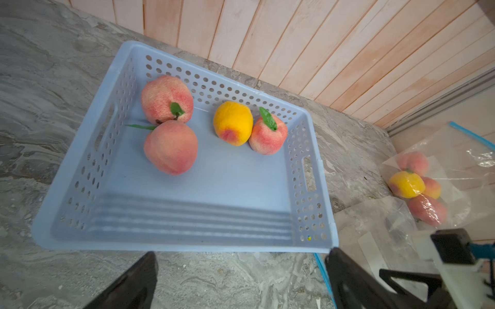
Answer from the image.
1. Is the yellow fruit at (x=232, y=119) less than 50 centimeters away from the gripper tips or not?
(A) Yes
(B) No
(A)
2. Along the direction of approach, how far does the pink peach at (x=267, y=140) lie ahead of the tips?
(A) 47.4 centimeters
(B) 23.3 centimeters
(B)
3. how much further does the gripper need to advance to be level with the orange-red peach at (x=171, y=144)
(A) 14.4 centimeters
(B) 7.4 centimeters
(A)
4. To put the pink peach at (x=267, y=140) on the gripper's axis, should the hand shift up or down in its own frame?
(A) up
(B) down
(B)
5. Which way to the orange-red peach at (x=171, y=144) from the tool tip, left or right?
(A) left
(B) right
(A)
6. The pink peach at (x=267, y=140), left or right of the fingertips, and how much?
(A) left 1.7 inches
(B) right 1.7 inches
(B)
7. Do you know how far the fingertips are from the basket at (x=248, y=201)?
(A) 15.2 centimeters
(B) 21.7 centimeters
(B)
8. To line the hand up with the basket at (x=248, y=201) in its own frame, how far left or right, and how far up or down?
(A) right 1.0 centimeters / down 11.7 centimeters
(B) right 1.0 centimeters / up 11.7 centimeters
(A)
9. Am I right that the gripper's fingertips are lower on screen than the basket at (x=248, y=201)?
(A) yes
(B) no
(A)
